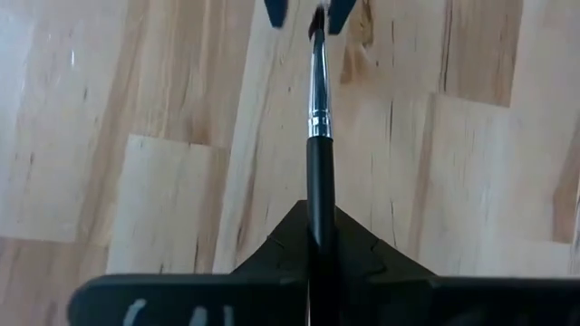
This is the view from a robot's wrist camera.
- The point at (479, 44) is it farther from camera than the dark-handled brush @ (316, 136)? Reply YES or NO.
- YES
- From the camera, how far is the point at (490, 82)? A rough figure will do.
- 14cm
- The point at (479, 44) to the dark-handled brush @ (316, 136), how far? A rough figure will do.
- 11cm
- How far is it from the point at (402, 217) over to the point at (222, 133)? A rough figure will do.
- 9cm
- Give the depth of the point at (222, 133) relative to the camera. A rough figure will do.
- 13cm
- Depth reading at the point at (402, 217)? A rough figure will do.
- 14cm
